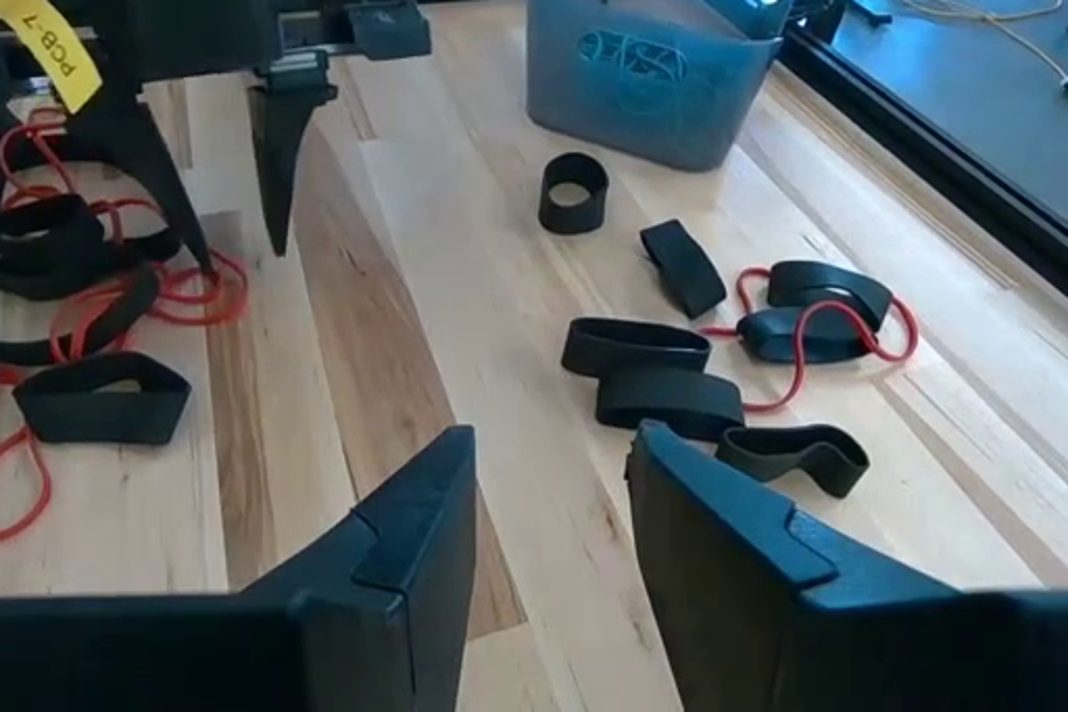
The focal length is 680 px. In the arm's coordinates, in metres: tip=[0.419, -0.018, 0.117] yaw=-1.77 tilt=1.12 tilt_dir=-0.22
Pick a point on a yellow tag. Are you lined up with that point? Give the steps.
Yellow tag: pixel (63, 46)
Going straight down, the gripper lands at: (506, 689)
Gap right in the picture ≈ -0.151 m
Gap up in the picture ≈ 0.154 m
Picture right, in the arm's axes = (cos(yaw), sin(yaw)) = (cos(-1.77), sin(-1.77)) = (-0.198, -0.980)
Picture up, in the arm's axes = (-sin(yaw), cos(yaw)) = (0.980, -0.198)
Move = gap right * picture right + gap up * picture up = -0.151 * (-0.198, -0.980) + 0.154 * (0.980, -0.198) = (0.181, 0.117) m
Target = tip + move = (0.419, -0.018) + (0.181, 0.117) = (0.600, 0.099) m
Length of the move = sqrt(0.181^2 + 0.117^2) = 0.216 m
Lined up (within 0.02 m)? 0.216 >= 0.02, so no
